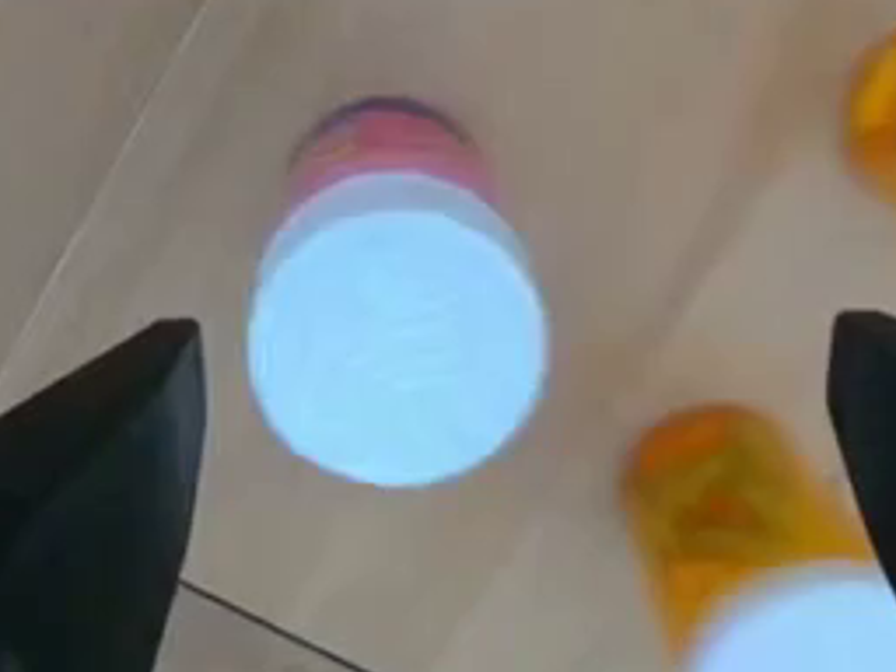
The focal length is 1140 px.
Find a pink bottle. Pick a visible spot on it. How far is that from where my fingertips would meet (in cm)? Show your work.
Where the fingertips would meet: at (507, 379), depth ≈ 10.9 cm
Pink bottle: at (400, 330), depth ≈ 14.6 cm
Ahead = object depth − fingertip depth = 14.6 − 10.9 = 3.7 cm
Right of the fingertips ≈ -1.0 cm
Down from the fingertips ≈ 0.0 cm
Distance = √(ahead² + right² + down²) = √(3.7² + (-1.0)² + 0.0²) = 3.8 cm
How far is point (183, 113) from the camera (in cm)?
21.9
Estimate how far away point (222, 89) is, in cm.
21.8
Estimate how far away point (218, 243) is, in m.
0.23
